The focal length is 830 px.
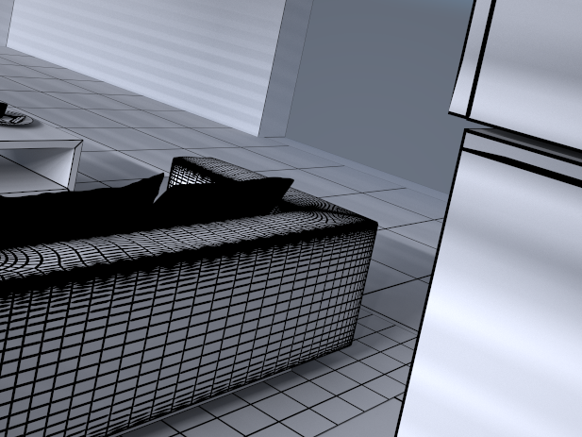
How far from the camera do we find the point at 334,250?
2.85 metres

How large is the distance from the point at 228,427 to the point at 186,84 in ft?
18.0

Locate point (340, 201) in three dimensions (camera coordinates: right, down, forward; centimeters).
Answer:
(32, -11, 555)

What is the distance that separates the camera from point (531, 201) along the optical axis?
84 centimetres

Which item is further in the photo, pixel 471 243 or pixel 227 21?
pixel 227 21

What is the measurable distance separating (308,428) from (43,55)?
7325 millimetres

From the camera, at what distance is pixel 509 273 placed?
0.86m

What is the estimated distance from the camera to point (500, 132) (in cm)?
90

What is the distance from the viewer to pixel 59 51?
29.1 ft

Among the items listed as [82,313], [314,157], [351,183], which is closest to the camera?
[82,313]

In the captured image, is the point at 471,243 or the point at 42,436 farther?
the point at 42,436

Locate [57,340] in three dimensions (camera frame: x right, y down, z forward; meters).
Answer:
(-0.54, 0.27, 2.06)

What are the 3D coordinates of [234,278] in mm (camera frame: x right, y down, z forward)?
(-161, 169, 2491)

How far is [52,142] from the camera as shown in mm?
3943

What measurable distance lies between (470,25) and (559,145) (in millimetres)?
165

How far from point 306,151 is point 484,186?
618 cm

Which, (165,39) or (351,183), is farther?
(165,39)

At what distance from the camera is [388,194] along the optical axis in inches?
237

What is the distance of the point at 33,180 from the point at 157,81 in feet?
13.1

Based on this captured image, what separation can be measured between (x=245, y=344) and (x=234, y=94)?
16.2 feet

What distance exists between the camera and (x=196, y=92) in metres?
7.63

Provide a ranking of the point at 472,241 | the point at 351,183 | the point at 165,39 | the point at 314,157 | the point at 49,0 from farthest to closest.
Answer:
the point at 49,0
the point at 165,39
the point at 314,157
the point at 351,183
the point at 472,241

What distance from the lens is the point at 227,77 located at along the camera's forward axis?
737 centimetres
